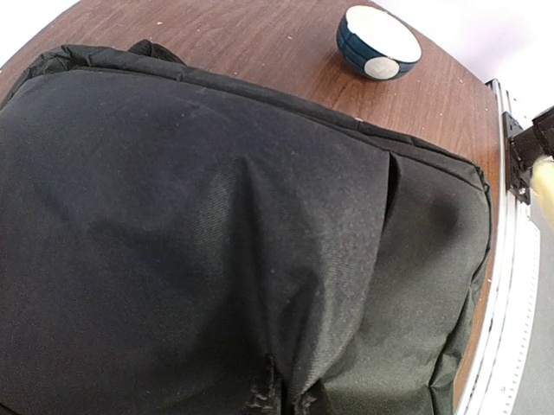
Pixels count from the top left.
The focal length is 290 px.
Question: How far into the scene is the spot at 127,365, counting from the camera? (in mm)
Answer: Relative to the camera, the spot at 127,365 sits at a depth of 137 mm.

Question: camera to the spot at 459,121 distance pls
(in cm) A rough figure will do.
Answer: The camera is separated from the spot at 459,121 by 39 cm.

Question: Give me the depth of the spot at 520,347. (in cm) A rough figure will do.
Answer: Relative to the camera, the spot at 520,347 sits at a depth of 30 cm.

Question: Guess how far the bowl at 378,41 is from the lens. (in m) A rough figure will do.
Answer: In this image, the depth of the bowl at 378,41 is roughly 0.29 m.

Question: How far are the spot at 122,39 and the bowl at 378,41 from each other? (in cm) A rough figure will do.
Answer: In the real scene, the spot at 122,39 and the bowl at 378,41 are separated by 31 cm, point to point.

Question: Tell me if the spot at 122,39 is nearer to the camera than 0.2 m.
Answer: No.

